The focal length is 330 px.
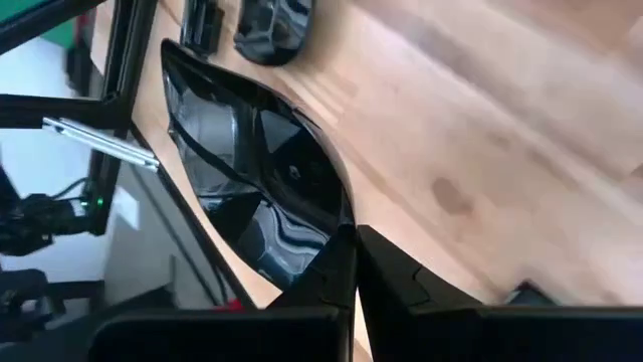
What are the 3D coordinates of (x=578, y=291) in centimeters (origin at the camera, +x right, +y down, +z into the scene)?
(14.4, 6.2, 18.4)

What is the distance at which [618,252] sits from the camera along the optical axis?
0.172 meters

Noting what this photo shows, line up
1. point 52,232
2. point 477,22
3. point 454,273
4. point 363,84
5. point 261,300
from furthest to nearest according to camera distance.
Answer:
point 52,232 > point 261,300 > point 363,84 > point 454,273 > point 477,22

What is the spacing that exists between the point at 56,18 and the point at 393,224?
452 mm

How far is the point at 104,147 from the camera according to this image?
474 mm

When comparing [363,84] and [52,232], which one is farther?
[52,232]

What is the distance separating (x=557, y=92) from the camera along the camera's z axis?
18.1 cm

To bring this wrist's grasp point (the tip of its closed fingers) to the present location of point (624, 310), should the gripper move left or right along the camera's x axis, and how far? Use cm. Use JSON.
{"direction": "right", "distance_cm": 2.2}

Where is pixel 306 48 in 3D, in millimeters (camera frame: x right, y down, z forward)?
(-17, -117, 285)

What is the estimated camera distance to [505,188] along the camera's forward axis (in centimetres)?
20.1

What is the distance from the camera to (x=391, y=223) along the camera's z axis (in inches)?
9.93

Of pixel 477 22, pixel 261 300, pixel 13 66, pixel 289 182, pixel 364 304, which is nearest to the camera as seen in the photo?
pixel 364 304

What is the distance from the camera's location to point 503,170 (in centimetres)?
20.1

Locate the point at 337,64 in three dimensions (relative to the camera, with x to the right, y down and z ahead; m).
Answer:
(0.009, -0.097, 0.268)

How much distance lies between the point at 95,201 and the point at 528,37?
72.8 centimetres

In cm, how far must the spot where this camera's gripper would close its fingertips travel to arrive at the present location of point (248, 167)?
4.7

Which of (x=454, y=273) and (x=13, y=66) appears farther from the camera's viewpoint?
(x=13, y=66)

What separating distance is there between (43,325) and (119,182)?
246 millimetres

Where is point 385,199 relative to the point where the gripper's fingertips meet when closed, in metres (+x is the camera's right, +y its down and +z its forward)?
(0.035, -0.005, 0.144)

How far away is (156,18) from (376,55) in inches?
13.93

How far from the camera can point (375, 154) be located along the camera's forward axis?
25.4 centimetres

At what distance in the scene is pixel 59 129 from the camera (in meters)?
0.455

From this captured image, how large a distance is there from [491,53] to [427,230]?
123 mm

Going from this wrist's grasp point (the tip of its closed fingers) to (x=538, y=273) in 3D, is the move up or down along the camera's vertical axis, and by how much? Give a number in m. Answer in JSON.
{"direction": "down", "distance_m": 0.036}

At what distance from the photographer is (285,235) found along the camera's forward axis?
0.395 feet

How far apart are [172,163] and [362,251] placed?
0.437 m
